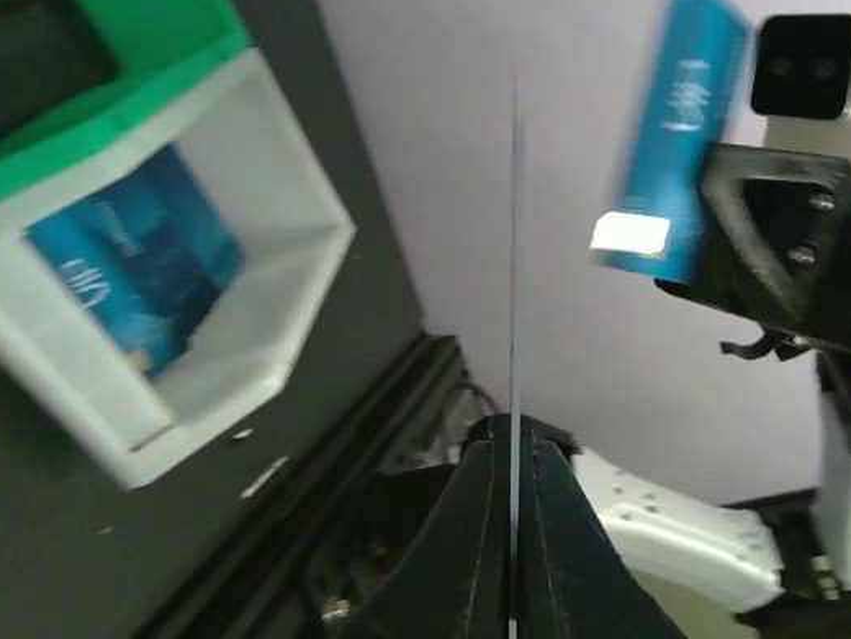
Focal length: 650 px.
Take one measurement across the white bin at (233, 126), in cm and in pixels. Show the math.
Real size ~ 11.9 cm
Edges: (96, 155), (251, 410)
Size in the image = sqrt((251 - 96)**2 + (410 - 155)**2) = 298 px
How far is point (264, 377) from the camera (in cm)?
27.9
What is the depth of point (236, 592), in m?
0.327
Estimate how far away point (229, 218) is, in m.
0.377
